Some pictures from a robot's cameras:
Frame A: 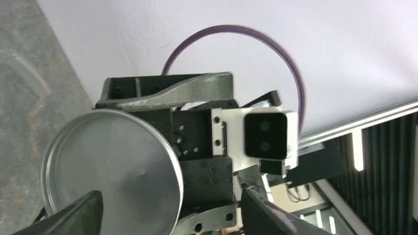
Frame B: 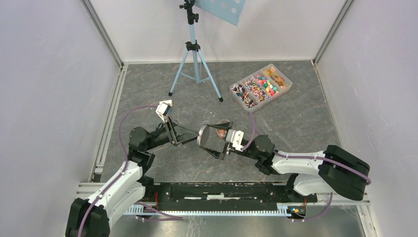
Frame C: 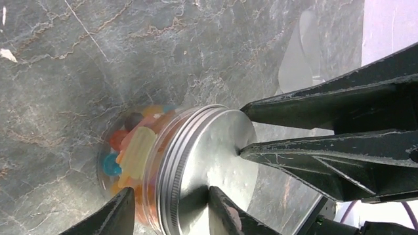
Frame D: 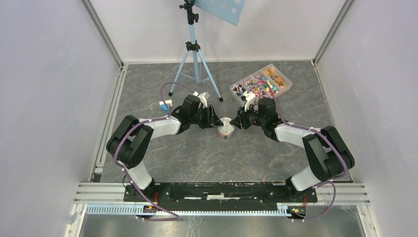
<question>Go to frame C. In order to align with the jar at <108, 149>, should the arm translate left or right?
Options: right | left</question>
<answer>left</answer>
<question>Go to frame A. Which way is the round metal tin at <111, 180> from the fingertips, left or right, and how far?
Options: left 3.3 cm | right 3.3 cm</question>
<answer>left 3.3 cm</answer>
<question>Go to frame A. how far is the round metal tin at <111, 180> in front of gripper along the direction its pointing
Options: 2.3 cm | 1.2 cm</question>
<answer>1.2 cm</answer>
